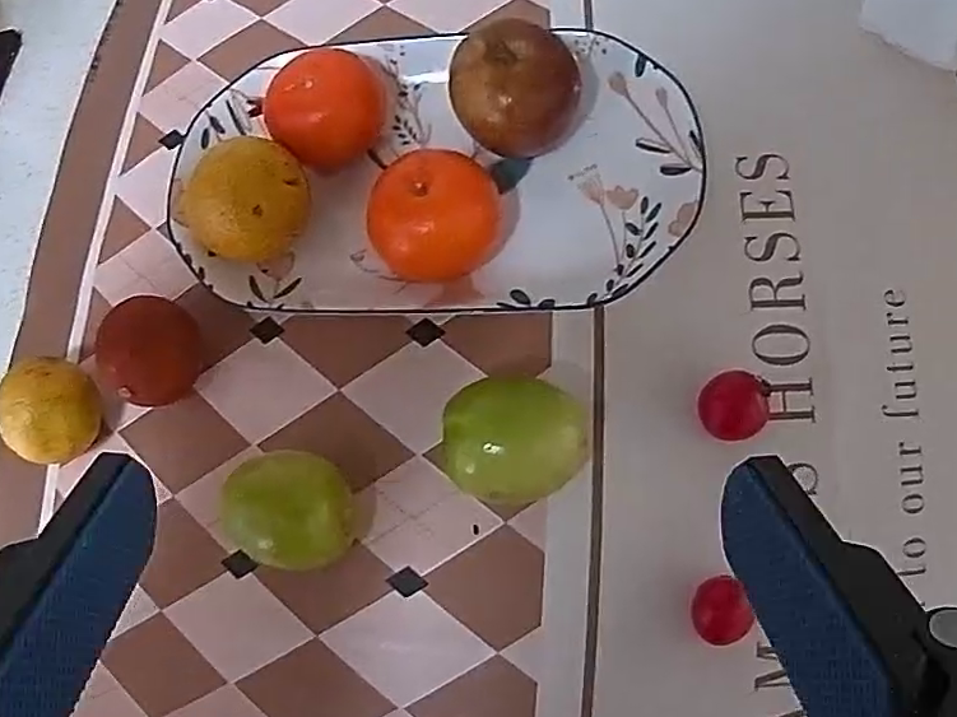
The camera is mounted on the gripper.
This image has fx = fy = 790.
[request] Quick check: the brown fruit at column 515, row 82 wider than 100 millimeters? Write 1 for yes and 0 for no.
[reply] 0
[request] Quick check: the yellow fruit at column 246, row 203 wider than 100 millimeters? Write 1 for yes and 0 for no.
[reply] 0
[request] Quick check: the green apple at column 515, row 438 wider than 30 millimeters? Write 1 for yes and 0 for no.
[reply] 1
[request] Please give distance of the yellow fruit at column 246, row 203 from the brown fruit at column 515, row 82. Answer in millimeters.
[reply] 137 millimeters.
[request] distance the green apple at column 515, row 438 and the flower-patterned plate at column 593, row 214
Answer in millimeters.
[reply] 129 millimeters.
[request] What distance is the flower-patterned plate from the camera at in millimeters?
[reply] 384 millimeters.
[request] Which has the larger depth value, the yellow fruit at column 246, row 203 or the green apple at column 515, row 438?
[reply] The yellow fruit.
